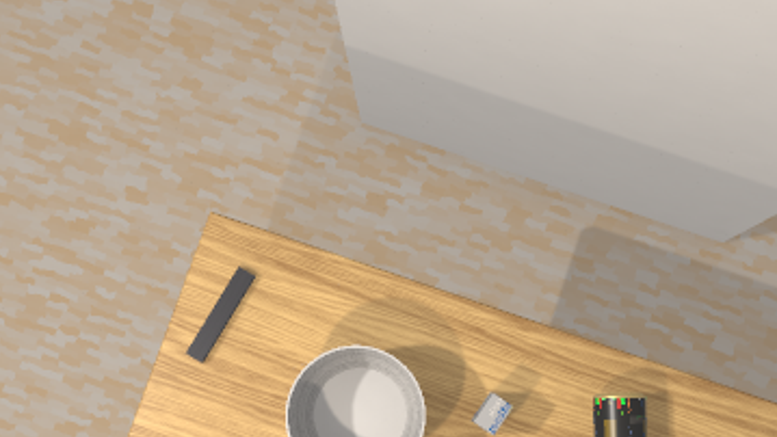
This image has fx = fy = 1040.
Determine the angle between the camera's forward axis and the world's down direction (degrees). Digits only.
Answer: 10
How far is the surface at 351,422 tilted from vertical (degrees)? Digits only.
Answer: 90
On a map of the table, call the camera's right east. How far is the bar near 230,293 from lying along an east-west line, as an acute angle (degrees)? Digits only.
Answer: 59
